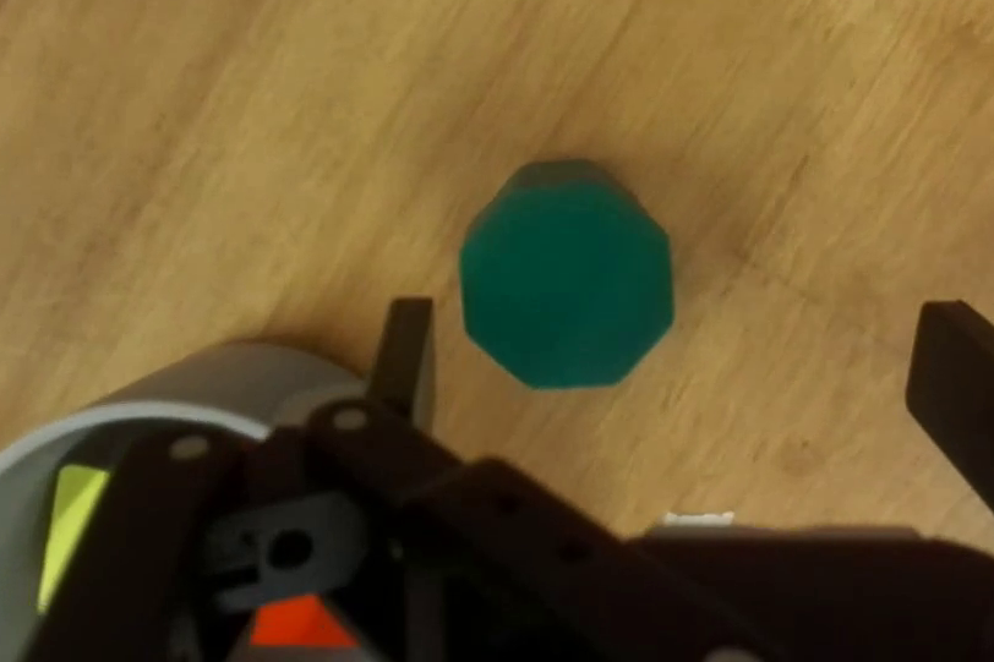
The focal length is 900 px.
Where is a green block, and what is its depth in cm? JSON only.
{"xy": [566, 285], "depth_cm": 15.5}
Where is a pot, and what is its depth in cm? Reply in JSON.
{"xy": [231, 376], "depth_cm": 17.1}
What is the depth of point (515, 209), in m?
0.155
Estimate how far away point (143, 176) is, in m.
0.197
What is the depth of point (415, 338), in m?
0.138
